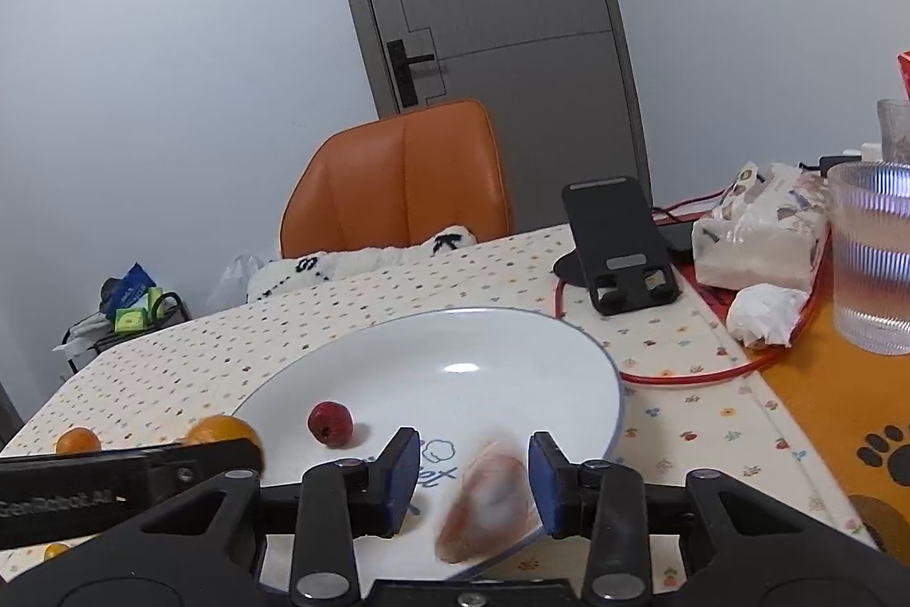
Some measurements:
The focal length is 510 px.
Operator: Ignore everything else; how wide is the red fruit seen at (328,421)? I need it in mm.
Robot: 26 millimetres.
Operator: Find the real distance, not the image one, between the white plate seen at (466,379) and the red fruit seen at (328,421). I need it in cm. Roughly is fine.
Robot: 8 centimetres.
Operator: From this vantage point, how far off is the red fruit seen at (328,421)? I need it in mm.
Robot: 262 millimetres.
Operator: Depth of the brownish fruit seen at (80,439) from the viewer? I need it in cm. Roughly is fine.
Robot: 29 centimetres.
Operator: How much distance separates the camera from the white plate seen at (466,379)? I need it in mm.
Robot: 290 millimetres.
